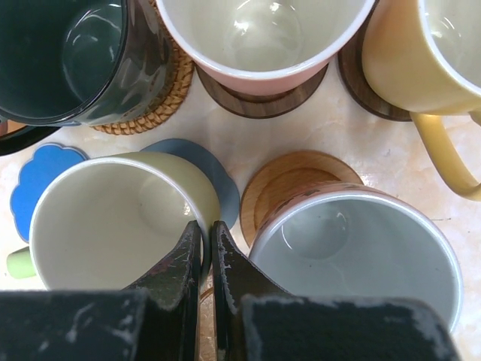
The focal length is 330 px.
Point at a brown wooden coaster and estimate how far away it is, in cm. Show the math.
Pixel: (307, 167)
Opposite edges: (239, 215), (339, 159)
Size in the image = √((339 - 239)² + (215 - 159)²) = 115 px
True size ≈ 7.8 cm
Distance = focal length · true size / size in the image = 330 · 7.8 / 115 = 22.4 cm
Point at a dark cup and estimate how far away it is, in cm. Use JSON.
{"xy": [65, 62], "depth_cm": 22.3}
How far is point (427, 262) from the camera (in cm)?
13.1
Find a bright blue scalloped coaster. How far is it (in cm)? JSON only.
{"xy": [54, 158], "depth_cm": 25.1}
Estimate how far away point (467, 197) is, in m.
0.137
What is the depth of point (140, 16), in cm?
14.6
